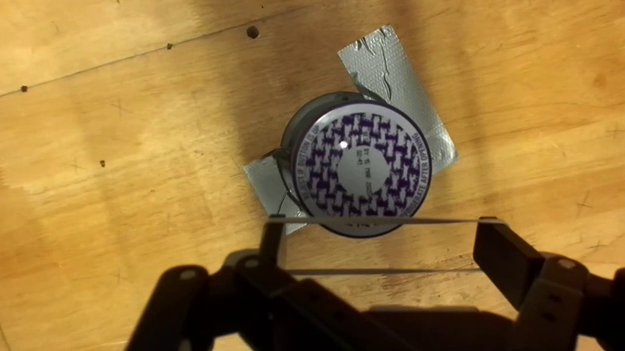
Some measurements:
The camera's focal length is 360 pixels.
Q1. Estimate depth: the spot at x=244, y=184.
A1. Its depth is about 30.2 centimeters.

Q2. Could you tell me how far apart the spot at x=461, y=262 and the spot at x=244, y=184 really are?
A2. Close to 19.8 centimeters.

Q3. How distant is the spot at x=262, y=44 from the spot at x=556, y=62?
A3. About 23.4 centimeters, straight-line.

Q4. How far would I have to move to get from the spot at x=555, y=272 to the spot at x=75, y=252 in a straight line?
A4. My estimate is 34.8 centimeters.

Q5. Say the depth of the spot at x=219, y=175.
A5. Roughly 30.1 centimeters from the viewpoint.

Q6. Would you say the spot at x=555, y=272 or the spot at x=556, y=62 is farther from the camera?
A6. It's the spot at x=556, y=62.

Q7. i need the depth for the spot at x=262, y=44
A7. It's roughly 28.8 centimeters from the lens.

